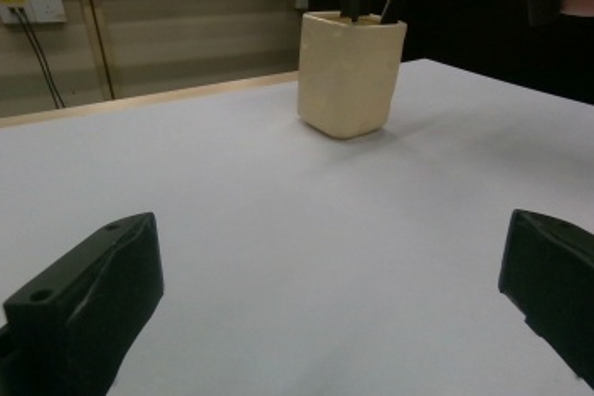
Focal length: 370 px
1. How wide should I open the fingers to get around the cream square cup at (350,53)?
Roughly 9.6 cm.
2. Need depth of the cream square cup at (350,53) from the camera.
Looks like 32.0 cm.
